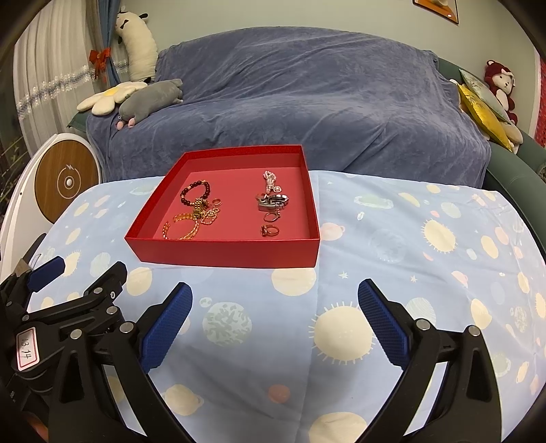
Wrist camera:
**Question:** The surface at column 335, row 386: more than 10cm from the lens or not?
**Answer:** yes

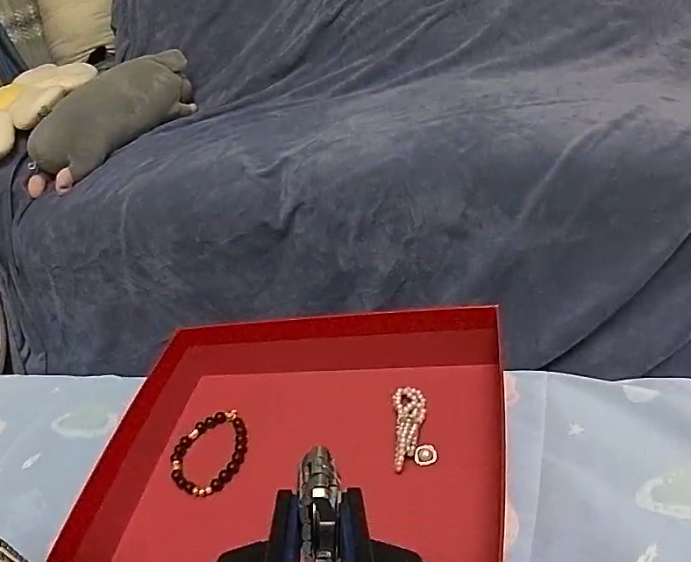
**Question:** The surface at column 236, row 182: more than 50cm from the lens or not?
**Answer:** yes

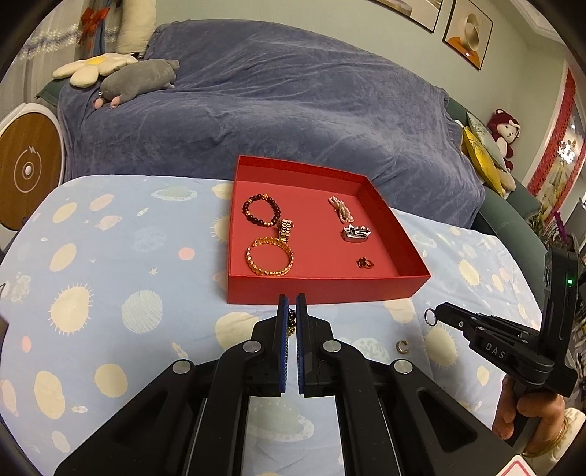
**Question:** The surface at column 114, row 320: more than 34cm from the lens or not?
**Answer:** no

